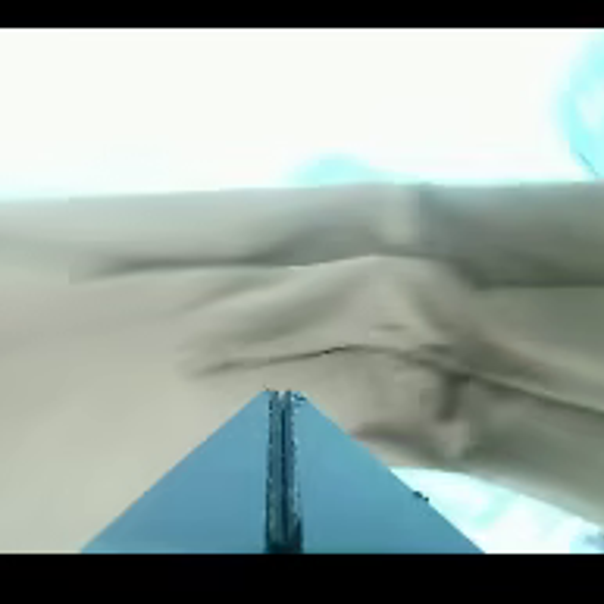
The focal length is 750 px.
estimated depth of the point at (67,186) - 0.284m
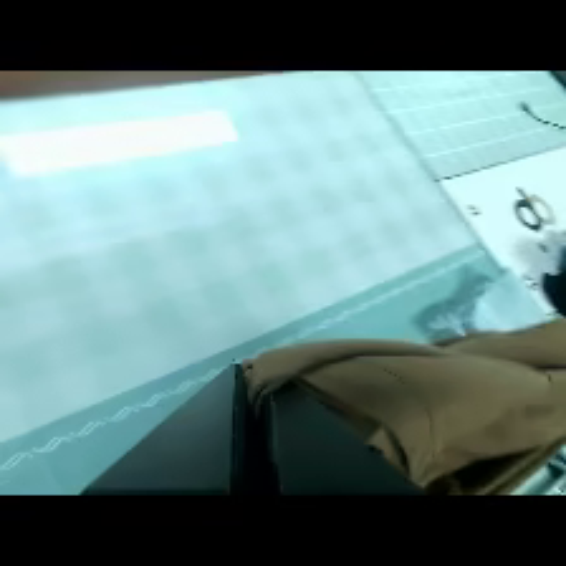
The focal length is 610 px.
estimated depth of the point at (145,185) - 0.700m
